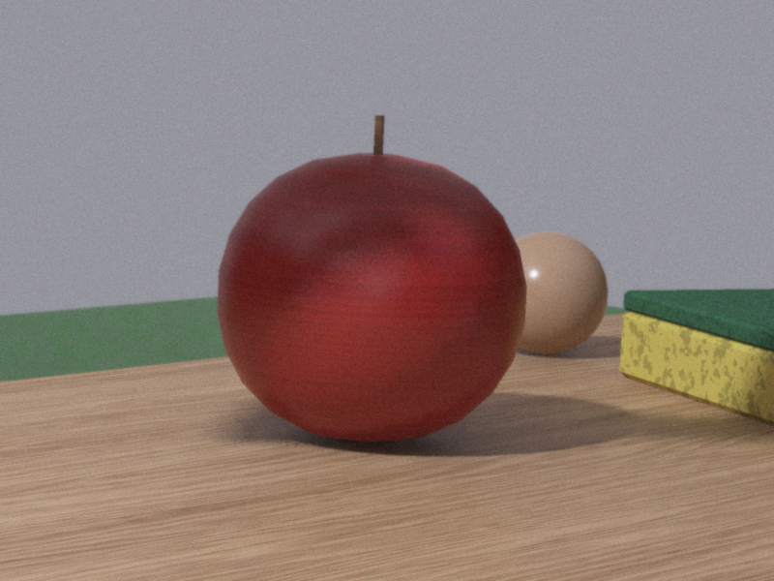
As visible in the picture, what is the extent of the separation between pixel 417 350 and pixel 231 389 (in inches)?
4.71

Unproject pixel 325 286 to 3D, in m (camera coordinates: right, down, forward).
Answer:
(-0.015, -0.001, 0.648)

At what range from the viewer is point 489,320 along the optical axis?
2.167ft

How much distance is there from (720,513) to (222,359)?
0.778ft

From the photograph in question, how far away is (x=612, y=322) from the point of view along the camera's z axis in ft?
3.08

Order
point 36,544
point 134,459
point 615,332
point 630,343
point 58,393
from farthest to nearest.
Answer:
1. point 615,332
2. point 630,343
3. point 58,393
4. point 134,459
5. point 36,544

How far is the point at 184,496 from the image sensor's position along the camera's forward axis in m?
0.61

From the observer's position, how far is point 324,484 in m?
0.63

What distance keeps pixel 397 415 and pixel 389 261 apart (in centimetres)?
4.1

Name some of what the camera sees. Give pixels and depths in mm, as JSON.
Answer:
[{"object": "ball", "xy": [560, 292], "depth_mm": 834}]

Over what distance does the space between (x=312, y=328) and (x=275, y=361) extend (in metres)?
0.01

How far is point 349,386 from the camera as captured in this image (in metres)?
0.65

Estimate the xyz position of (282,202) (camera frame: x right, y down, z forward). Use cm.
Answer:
(-2.6, -2.2, 66.4)

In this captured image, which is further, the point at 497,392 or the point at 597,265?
the point at 597,265

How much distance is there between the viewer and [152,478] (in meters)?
0.62

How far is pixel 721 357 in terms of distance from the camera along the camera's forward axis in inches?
29.91

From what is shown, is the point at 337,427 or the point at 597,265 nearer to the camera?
the point at 337,427

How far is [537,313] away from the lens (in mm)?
836
